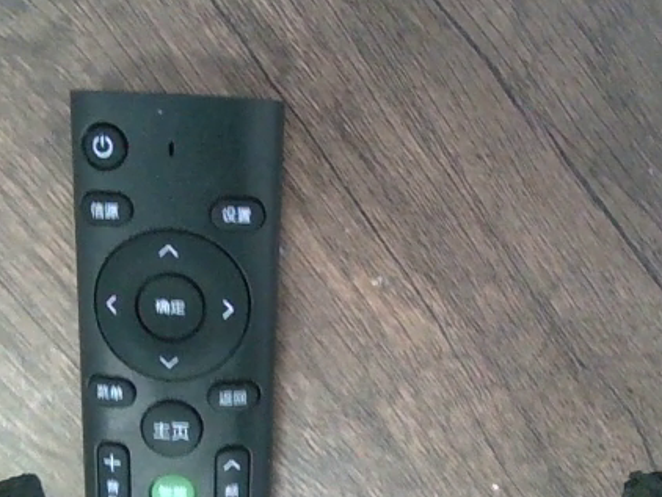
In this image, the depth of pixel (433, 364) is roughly 13.7 cm.
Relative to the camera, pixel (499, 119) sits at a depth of 12.9 cm.
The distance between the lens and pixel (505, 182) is 13.1 cm.
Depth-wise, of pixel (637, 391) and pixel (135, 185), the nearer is pixel (135, 185).
